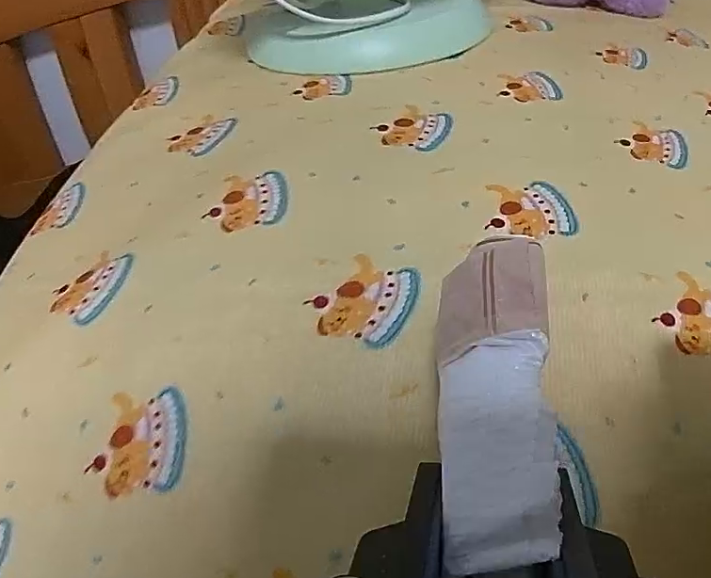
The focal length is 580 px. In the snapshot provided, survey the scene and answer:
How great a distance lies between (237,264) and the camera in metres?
0.22

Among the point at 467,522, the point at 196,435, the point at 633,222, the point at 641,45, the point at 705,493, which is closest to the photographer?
the point at 467,522

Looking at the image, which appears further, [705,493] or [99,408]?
[99,408]

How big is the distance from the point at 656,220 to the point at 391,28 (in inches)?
8.36

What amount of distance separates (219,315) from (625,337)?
0.452ft

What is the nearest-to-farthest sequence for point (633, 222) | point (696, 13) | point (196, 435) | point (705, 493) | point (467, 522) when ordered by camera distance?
1. point (467, 522)
2. point (705, 493)
3. point (196, 435)
4. point (633, 222)
5. point (696, 13)

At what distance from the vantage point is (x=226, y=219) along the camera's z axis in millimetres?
241

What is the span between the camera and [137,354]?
19.4cm

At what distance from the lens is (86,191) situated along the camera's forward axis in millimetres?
280

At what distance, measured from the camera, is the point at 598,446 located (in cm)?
14.5

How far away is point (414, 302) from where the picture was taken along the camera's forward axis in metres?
0.19

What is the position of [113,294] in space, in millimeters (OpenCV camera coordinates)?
(-98, 1, 219)

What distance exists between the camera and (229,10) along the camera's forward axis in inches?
18.40

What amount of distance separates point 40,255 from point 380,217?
162mm

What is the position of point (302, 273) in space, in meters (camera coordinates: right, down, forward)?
(-0.019, -0.006, 0.211)

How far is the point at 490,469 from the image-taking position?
100 mm

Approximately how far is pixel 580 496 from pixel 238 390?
4.17 inches

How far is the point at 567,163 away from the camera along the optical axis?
0.24 m

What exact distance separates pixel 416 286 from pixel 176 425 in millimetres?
92

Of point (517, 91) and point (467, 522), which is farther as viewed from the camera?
point (517, 91)

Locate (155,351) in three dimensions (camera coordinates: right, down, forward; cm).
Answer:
(-7.1, 2.0, 19.5)

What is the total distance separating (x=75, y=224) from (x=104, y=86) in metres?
0.42

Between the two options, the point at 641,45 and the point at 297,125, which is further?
the point at 641,45
